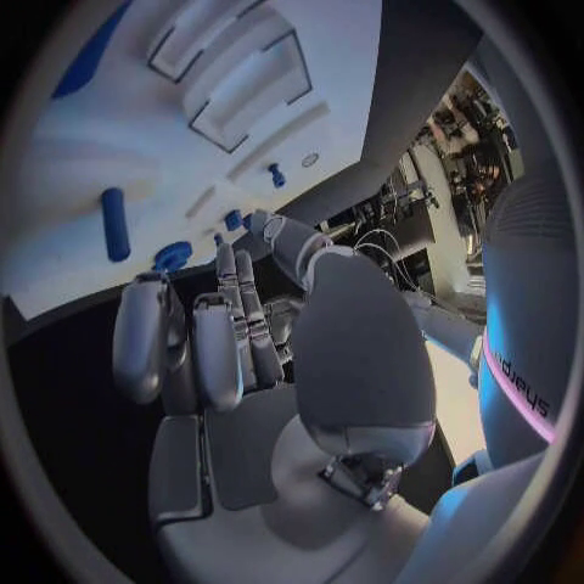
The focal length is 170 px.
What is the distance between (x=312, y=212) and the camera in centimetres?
44.7

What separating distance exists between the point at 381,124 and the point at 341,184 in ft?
0.577

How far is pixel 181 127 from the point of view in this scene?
2.80 inches

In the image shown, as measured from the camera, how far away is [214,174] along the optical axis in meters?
0.131

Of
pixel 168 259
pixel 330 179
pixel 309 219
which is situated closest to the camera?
pixel 168 259

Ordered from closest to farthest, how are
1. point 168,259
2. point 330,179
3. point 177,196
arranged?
1. point 177,196
2. point 168,259
3. point 330,179

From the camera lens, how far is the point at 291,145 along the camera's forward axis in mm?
138

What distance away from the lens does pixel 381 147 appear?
219 mm

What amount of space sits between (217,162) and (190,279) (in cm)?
38.7

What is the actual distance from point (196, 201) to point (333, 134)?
6.48 inches

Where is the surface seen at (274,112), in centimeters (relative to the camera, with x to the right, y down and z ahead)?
(-1.0, -10.9, 9.6)

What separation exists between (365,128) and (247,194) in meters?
0.168

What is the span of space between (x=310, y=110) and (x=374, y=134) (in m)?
0.137

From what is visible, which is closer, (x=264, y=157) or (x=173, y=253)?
(x=264, y=157)

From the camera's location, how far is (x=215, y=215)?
0.199 m

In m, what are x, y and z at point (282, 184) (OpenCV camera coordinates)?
(-0.004, -0.090, 0.158)

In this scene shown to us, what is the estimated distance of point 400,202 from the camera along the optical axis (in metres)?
1.173

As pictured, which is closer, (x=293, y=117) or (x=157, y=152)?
(x=157, y=152)

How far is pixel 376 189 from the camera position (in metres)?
0.496

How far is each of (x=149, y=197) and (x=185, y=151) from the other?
0.161 feet

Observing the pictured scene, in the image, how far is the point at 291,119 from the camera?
0.358ft

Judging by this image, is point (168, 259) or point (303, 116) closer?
point (303, 116)

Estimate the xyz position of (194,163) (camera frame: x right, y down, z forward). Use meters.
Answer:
(-0.075, -0.083, 0.105)
